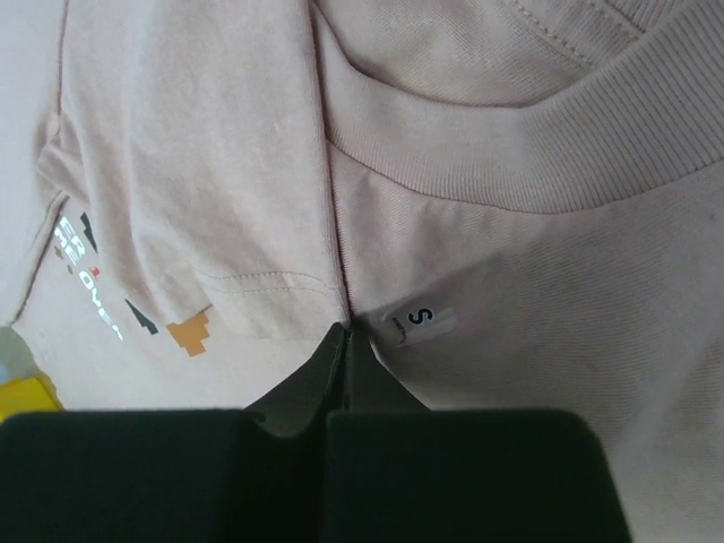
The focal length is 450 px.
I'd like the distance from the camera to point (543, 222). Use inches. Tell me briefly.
Estimated at 4.1 inches.
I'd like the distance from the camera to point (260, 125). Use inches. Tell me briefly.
Estimated at 5.4 inches.
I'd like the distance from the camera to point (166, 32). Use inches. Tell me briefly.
Estimated at 5.6 inches.
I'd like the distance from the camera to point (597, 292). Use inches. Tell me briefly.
Estimated at 4.1 inches.
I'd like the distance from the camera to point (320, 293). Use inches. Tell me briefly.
Estimated at 6.0 inches.
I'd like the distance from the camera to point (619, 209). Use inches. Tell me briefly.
Estimated at 3.7 inches.
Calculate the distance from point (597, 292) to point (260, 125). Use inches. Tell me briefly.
About 4.2 inches apart.
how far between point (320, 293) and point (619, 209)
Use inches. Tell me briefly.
It's about 3.6 inches.
